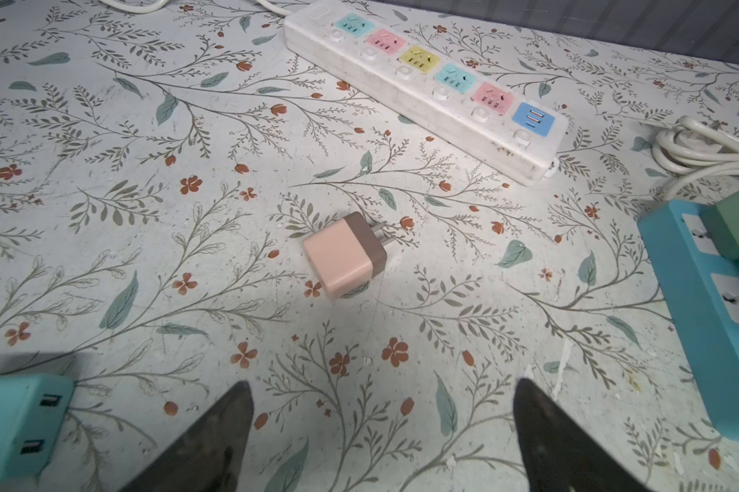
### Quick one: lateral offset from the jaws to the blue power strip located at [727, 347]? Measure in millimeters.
Roughly 223 mm right.

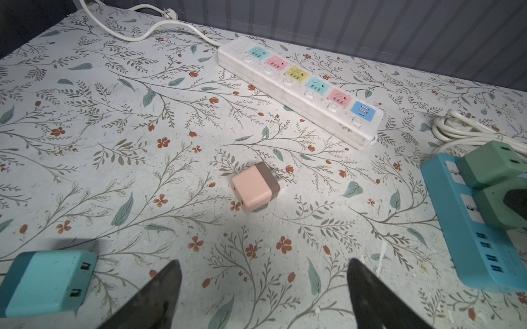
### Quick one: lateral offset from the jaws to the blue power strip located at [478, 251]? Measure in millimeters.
Roughly 232 mm right.

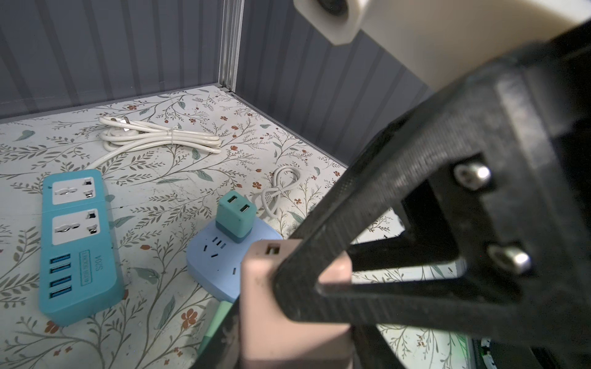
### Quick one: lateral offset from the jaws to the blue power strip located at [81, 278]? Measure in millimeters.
Roughly 189 mm left.

